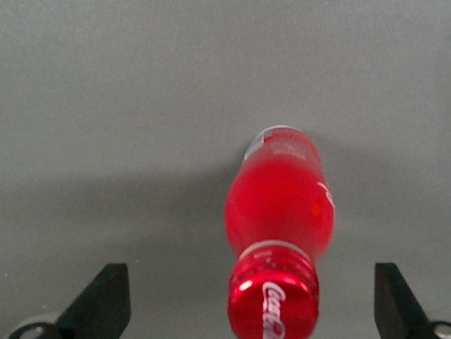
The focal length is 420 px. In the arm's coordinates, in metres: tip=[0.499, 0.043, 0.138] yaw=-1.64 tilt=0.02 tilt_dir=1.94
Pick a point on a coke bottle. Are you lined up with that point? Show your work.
Coke bottle: at (277, 225)
Spot straight below the gripper: (246, 271)
Offset right in the image: about 0.012 m
Offset up in the image: about 0.016 m
Image right, in the arm's axes = (cos(yaw), sin(yaw)) = (cos(-1.64), sin(-1.64)) = (-0.069, -0.998)
Image up, in the arm's axes = (-sin(yaw), cos(yaw)) = (0.998, -0.069)
Move = offset right * image right + offset up * image up = 0.012 * (-0.069, -0.998) + 0.016 * (0.998, -0.069) = (0.015, -0.013) m
Goal = tip + move = (0.499, 0.043) + (0.015, -0.013) = (0.514, 0.030) m
Distance to move = sqrt(0.015^2 + (-0.013)^2) = 0.01985 m
Lined up (within 0.02 m)? 0.01985 < 0.02, so yes
